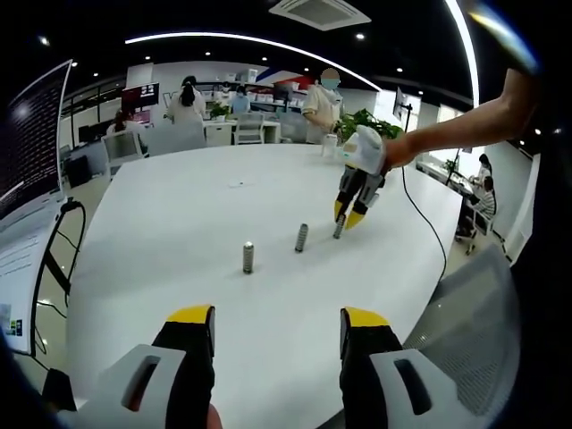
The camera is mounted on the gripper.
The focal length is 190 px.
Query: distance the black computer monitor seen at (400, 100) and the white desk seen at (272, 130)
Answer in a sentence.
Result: The white desk seen at (272, 130) lies at a distance from the black computer monitor seen at (400, 100) of about 214.8 cm.
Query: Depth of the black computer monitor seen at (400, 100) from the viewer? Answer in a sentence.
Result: From the look of it, the black computer monitor seen at (400, 100) is 151.7 cm from the camera.
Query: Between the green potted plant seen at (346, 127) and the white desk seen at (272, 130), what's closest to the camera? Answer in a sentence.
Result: For the green potted plant seen at (346, 127) versus the white desk seen at (272, 130), closer to the camera is the green potted plant.
